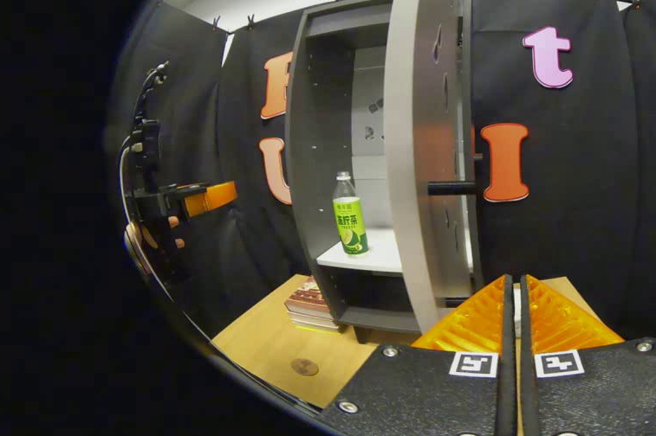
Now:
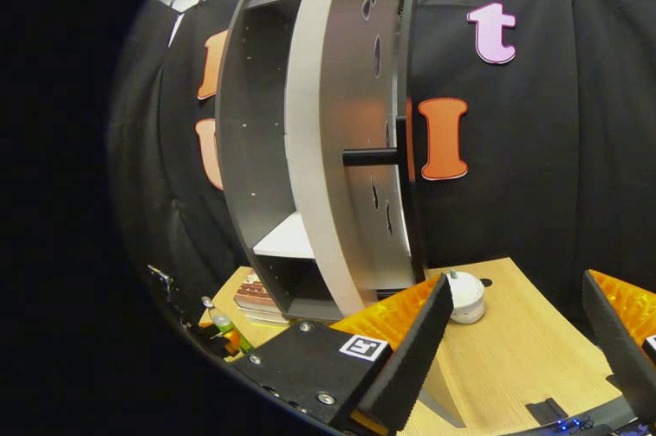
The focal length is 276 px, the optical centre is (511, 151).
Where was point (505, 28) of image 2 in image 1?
[561, 52]
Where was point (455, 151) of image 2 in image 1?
[517, 175]
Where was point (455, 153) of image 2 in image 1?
[517, 176]
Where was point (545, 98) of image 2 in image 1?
[604, 119]
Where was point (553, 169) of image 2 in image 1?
[613, 191]
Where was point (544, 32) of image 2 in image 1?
[598, 54]
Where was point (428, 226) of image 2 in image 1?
[487, 243]
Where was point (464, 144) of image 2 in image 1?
[526, 168]
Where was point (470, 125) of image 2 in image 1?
[531, 148]
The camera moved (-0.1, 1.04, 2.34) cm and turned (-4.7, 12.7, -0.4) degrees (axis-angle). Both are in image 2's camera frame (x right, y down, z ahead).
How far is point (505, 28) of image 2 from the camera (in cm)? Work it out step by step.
In image 1: (561, 52)
Lens distortion: too large to triangulate
Depth by eye ≈ 106.5 cm
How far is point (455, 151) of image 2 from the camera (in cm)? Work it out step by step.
In image 1: (517, 175)
Lens distortion: small
With the camera's turn undone = (517, 175) rotated by (4.7, -12.7, 0.4) degrees = (455, 152)
Shift in y = 152 - 151 = 1 px, too small to triangulate
Depth by eye ≈ 103.2 cm
